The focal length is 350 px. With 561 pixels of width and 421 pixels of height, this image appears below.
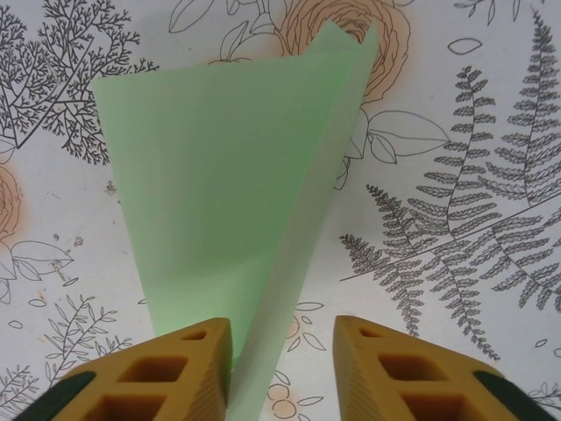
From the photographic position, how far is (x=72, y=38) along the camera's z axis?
4.52 inches

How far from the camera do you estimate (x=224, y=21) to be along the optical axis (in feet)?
0.355

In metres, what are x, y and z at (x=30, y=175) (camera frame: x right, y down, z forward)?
(-0.093, -0.013, 0.127)

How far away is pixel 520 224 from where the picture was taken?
0.112 metres

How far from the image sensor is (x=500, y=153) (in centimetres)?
10.8

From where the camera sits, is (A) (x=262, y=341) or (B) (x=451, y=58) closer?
(B) (x=451, y=58)

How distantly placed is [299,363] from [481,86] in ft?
0.374

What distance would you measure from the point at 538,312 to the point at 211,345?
0.112 meters

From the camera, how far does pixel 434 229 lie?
115 mm

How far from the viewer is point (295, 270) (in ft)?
0.401

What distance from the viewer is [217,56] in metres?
0.111

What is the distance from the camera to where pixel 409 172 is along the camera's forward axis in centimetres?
11.2

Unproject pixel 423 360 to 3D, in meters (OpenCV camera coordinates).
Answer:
(0.030, 0.031, 0.072)

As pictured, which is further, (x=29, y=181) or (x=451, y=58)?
(x=29, y=181)

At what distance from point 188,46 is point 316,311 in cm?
10.1

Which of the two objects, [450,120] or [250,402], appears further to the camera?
[250,402]

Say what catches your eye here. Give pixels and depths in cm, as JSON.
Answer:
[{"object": "plane", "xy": [219, 202], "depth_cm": 11.9}]

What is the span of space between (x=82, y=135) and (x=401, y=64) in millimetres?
110
